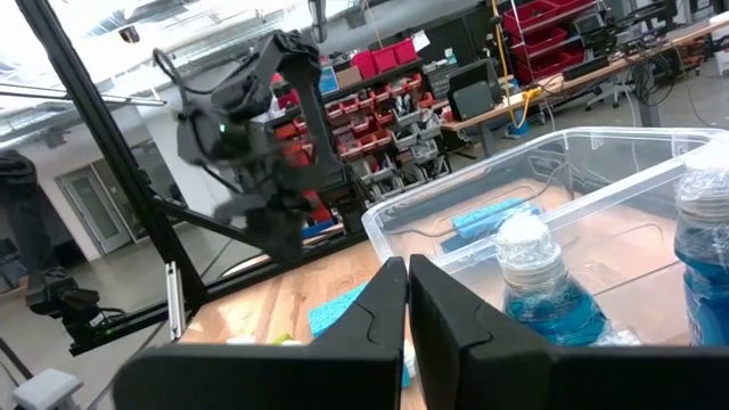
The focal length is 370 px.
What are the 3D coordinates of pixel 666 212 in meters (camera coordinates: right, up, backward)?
(0.205, -0.003, -0.250)

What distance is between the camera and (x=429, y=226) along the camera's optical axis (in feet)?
1.357

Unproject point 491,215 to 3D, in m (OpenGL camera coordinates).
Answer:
(0.139, -0.009, -0.410)

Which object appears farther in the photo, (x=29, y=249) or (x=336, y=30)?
(x=336, y=30)

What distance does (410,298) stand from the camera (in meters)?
0.090

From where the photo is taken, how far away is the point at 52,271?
0.705 meters

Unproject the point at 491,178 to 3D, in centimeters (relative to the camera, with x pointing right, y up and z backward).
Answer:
(14.2, 3.4, -41.9)

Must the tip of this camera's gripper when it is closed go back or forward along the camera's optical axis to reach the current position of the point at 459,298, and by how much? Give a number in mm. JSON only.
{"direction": "back", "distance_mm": 34}

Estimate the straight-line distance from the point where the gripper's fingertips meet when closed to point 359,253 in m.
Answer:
0.601

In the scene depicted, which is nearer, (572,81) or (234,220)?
(234,220)

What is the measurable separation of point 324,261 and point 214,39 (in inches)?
172.51

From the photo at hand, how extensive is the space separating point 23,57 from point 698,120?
5504 millimetres

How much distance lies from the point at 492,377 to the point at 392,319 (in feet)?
0.070

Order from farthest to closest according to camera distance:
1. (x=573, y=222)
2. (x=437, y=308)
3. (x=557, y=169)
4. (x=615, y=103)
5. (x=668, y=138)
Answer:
(x=615, y=103)
(x=557, y=169)
(x=668, y=138)
(x=573, y=222)
(x=437, y=308)

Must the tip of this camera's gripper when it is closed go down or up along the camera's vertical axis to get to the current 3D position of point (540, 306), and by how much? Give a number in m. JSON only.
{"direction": "down", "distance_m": 0.031}

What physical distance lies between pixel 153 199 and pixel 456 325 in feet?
2.528

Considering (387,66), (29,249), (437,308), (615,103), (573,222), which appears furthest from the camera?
(615,103)

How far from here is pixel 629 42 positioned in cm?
252.8

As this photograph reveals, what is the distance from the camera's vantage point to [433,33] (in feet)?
12.231

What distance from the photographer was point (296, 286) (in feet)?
2.204

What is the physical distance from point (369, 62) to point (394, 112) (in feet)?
1.095

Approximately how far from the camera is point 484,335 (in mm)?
61

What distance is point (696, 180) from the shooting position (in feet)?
0.591

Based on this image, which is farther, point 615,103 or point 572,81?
point 615,103

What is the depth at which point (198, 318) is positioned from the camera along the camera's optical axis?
0.701 meters

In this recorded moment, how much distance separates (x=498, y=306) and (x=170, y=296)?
0.655 metres

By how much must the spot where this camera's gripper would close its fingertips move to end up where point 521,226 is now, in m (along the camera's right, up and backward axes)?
(0.066, 0.009, -0.074)
